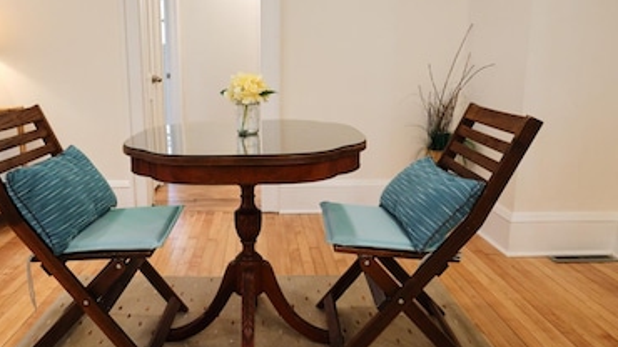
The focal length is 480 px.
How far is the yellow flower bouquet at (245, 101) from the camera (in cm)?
175.7
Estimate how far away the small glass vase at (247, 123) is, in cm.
179.0
